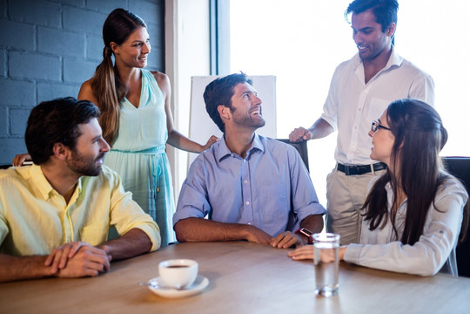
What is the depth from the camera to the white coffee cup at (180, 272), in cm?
114.5
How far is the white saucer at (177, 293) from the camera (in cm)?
114.6
